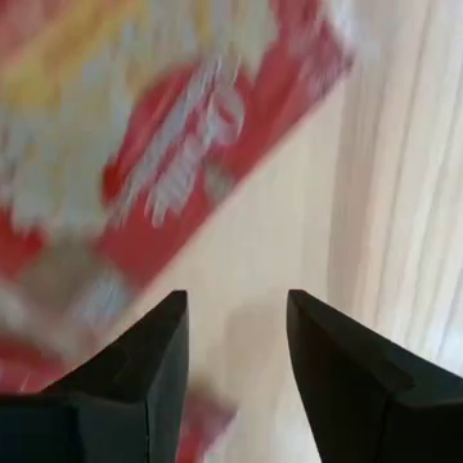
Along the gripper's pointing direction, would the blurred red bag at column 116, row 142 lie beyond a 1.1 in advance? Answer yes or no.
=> Yes.
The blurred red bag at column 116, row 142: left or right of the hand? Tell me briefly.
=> Left, as far as I can tell.
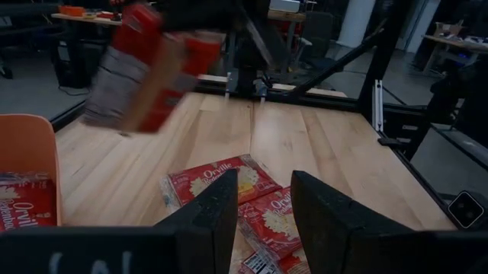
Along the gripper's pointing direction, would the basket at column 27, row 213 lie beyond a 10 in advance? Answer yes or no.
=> No.
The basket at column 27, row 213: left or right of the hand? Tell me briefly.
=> Left, as far as I can tell.
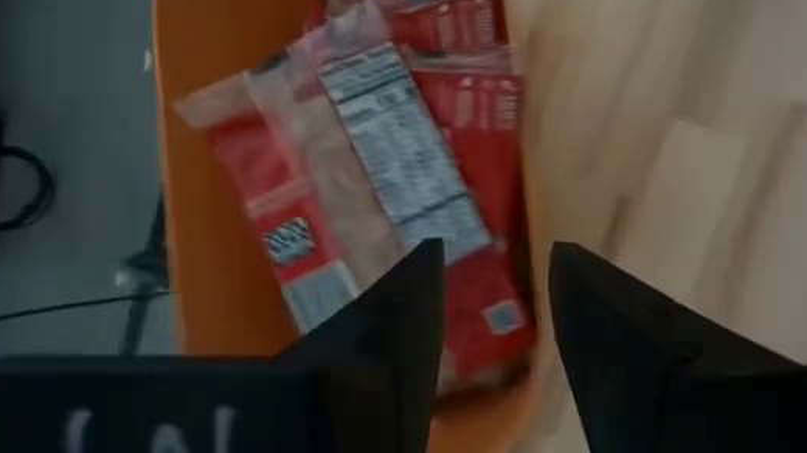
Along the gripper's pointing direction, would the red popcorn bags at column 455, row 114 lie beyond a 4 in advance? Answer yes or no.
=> Yes.
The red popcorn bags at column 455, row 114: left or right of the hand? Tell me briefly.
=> Left, as far as I can tell.
